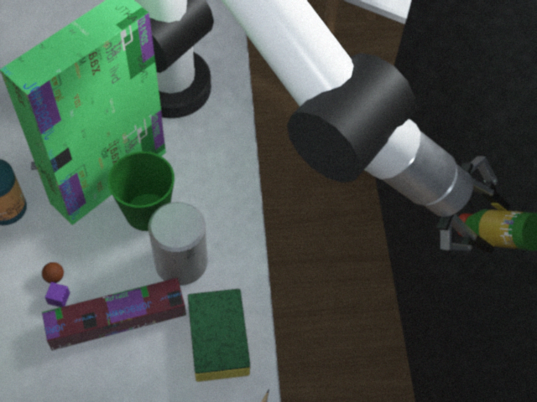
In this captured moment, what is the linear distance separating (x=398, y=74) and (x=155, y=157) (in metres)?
0.418

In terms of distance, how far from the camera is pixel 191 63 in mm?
1233

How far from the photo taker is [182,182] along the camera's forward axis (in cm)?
121.4

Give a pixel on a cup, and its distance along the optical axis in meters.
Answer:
(141,186), 1.181 meters

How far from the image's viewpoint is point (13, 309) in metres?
1.100

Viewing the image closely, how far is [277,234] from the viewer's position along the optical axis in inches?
79.14

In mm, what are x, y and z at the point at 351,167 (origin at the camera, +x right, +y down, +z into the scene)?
(84, -35, 828)

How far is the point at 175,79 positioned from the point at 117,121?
17.6 centimetres

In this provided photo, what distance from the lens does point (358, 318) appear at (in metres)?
1.904

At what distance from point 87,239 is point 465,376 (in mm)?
713

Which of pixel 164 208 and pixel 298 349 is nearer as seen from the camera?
pixel 164 208

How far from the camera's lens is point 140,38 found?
3.286ft

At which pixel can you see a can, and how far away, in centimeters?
[179, 242], 103.8 centimeters

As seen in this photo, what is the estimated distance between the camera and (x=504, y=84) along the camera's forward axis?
1.179 metres

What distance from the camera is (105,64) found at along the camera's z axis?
983mm

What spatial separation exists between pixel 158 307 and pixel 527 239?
1.553ft

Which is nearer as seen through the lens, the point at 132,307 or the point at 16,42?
the point at 132,307

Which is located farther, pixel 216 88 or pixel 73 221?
pixel 216 88

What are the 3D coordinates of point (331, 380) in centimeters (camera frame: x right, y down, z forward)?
(14.0, 40.3, 182.5)
